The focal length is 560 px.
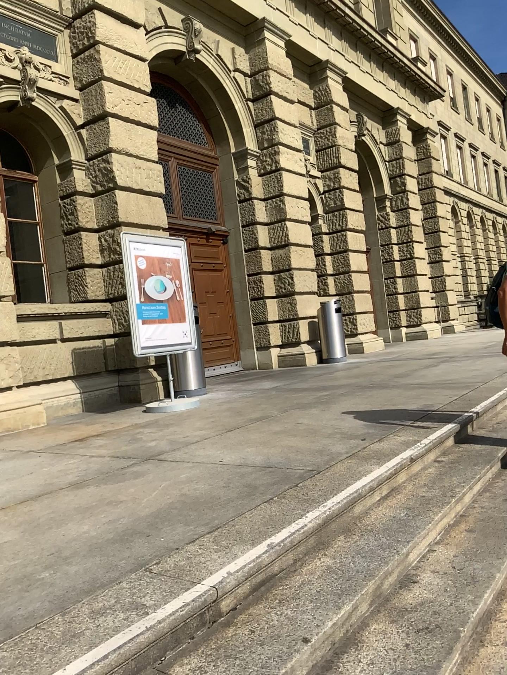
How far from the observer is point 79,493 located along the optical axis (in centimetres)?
320

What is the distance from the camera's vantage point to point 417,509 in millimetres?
2787

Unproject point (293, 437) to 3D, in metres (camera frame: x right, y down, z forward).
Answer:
(0.28, 0.75, 3.94)

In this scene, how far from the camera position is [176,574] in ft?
6.47

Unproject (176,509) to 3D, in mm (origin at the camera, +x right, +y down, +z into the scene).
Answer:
(-359, 852, 2686)

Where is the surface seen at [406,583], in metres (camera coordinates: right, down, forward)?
(0.63, 1.04, 2.31)

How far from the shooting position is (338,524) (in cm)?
266

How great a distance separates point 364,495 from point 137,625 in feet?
5.29

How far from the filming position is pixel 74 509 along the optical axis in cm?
291

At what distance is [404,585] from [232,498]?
34.8 inches

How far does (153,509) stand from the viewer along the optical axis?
273cm

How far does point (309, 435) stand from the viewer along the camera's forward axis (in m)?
3.99

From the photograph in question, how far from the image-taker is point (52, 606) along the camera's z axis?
5.94 feet

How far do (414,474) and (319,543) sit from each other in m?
1.08

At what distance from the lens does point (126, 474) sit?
11.3 feet
